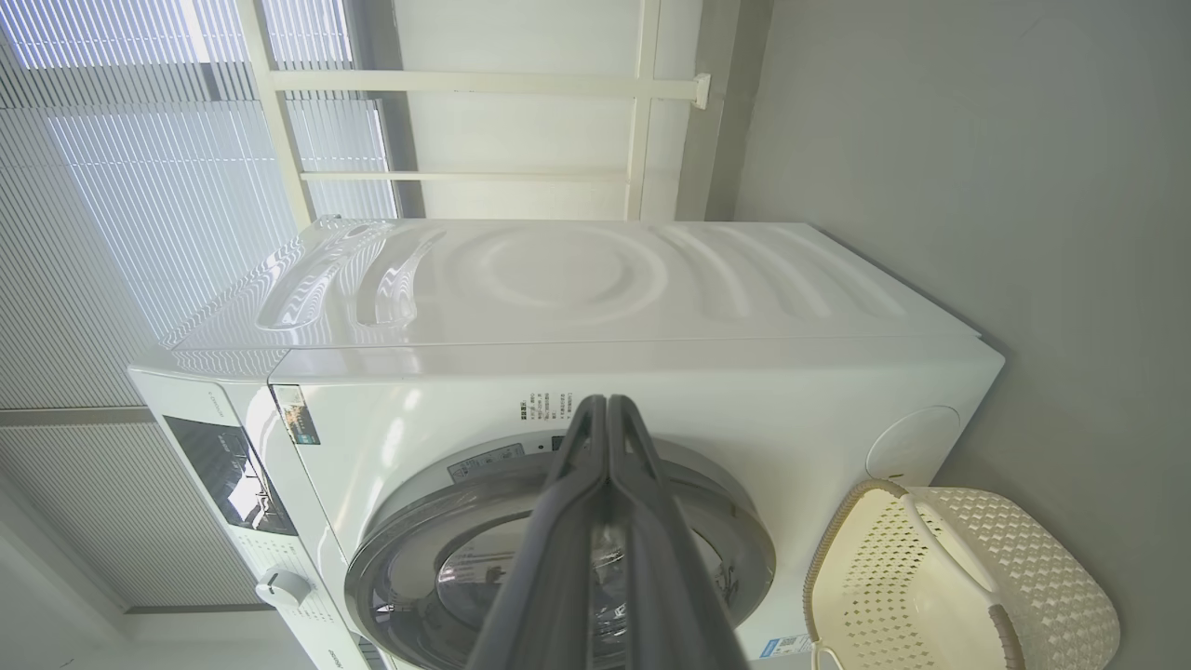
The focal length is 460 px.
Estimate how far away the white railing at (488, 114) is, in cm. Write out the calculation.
Physical size: about 88.6 cm
Endpoints: (264, 114), (649, 114)
Size in pixels = 649 - 264 = 385 px
Distance = focal length * physical size / size in pixels = 460 * 88.6 / 385 = 105.9 cm
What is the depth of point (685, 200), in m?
1.263
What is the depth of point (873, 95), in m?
0.659
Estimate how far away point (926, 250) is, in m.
0.575
